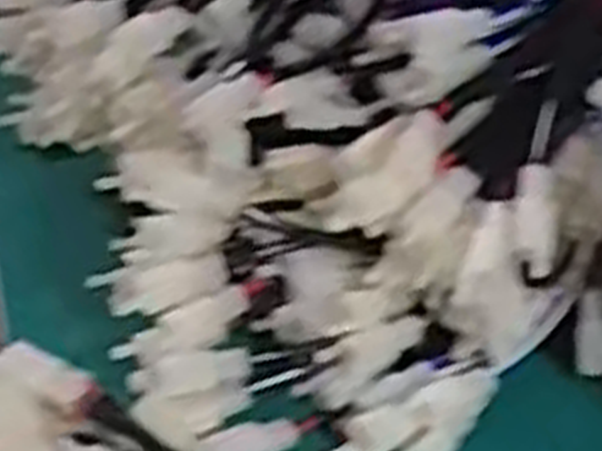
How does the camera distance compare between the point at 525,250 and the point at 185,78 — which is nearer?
the point at 525,250

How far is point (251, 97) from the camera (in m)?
0.468

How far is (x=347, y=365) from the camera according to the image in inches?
17.99

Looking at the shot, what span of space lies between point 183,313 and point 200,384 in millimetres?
24

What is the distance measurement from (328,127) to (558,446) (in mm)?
141

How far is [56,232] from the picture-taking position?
530 millimetres

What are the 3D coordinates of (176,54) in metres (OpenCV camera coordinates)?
(-0.045, -0.062, 0.493)

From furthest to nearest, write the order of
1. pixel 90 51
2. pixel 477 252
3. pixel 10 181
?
1. pixel 10 181
2. pixel 90 51
3. pixel 477 252

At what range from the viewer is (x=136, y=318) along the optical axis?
1.504ft

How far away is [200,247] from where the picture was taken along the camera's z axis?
45.3cm

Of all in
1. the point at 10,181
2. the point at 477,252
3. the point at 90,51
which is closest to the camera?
the point at 477,252

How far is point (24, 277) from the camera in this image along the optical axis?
0.528 m

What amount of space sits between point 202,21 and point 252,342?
0.120m

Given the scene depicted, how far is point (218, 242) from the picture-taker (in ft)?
1.496

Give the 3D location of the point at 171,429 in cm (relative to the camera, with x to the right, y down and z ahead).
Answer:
(-4.1, 6.5, 43.5)

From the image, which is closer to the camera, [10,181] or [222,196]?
[222,196]

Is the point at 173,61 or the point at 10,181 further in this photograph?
the point at 10,181

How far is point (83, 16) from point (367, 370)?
16.5 centimetres

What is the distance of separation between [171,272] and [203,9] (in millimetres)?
103

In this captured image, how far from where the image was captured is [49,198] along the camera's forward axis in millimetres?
546

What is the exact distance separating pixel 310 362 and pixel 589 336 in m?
0.100

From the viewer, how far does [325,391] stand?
0.458m

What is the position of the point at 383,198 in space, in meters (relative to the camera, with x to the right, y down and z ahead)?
(0.026, -0.009, 0.431)
